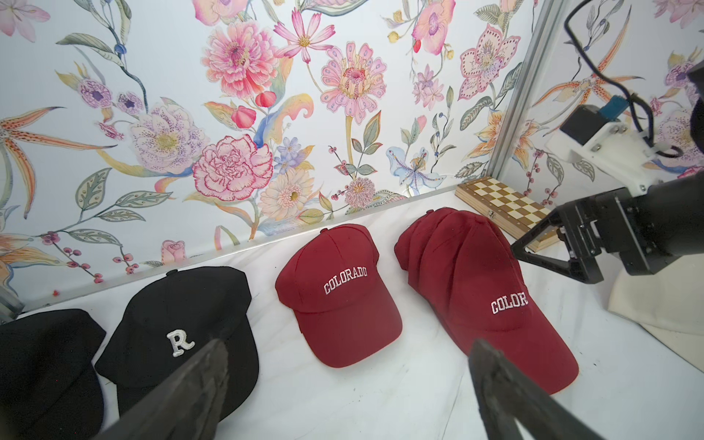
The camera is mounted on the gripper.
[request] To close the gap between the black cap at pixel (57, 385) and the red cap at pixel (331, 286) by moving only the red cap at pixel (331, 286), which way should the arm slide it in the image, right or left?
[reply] Left
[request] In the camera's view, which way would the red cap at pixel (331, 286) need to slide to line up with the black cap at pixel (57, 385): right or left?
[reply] Left
